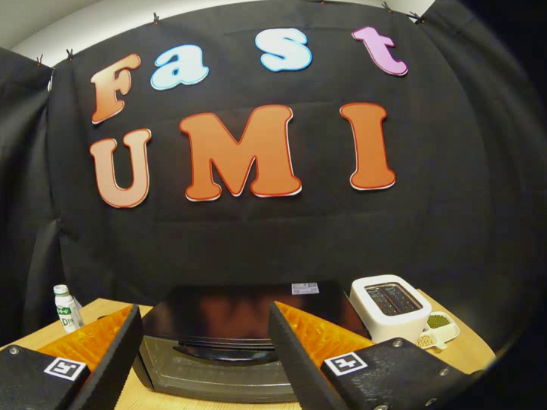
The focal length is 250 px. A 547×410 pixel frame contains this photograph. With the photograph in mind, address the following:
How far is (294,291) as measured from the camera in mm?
412

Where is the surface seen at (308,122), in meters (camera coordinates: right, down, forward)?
(0.114, -0.267, 0.675)

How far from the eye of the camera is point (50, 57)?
694mm

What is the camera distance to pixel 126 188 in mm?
688

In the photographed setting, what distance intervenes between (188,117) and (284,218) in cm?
44.5

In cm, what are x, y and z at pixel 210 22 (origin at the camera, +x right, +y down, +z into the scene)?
(-16.3, -80.2, 67.2)

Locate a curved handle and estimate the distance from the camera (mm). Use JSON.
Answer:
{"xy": [224, 355], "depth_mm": 233}

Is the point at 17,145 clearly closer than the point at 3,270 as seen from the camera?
No

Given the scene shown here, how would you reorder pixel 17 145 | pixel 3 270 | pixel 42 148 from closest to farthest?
pixel 3 270 → pixel 17 145 → pixel 42 148

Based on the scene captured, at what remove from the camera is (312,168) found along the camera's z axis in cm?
67.8

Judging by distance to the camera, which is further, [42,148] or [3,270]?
[42,148]

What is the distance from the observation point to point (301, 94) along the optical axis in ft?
2.211

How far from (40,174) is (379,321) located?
3.759 ft

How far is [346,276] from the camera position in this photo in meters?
0.681

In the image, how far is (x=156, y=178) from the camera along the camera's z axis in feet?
2.248

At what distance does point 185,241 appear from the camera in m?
0.688

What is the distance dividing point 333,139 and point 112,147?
710mm

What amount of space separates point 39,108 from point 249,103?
3.000 ft
